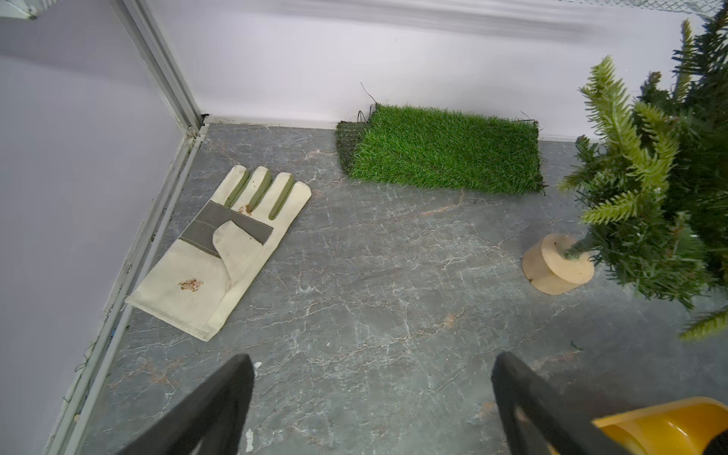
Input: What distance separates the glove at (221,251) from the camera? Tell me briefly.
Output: About 0.367 meters from the camera.
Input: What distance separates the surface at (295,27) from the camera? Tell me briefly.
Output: About 0.413 meters from the camera.
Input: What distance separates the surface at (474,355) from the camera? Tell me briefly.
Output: About 0.341 meters from the camera.
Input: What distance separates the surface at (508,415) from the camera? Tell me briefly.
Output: About 0.086 meters from the camera.
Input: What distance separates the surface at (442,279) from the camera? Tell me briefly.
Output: About 0.389 meters from the camera.
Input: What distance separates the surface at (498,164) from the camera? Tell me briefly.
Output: About 0.471 meters from the camera.
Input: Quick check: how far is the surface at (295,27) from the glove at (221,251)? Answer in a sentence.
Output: It's about 0.352 meters.
